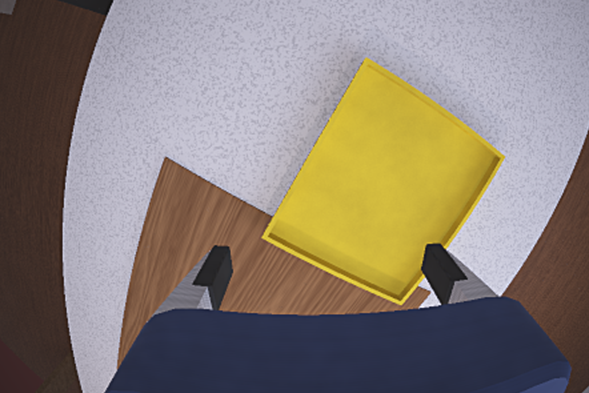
Q1. Work out how far left or right the tray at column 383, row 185 is from the claw. Use a full sentence.
A1. The left/right displacement of the tray relative to the tool tip is 0.056 metres to the right.

Q2. Where's the surface at column 251, row 161 relative to you, gripper frame, all three ways? Use a full sentence.
A2. Measured from the fingertips in the gripper frame, the surface at column 251, row 161 lies 0.060 metres to the left, 0.013 metres up and 0.136 metres forward.

Q3. How far should the end effector advance along its axis to be level with the tray? Use a full sentence.
A3. The forward distance from the fingertips along the approach axis to the tray is 0.124 metres.

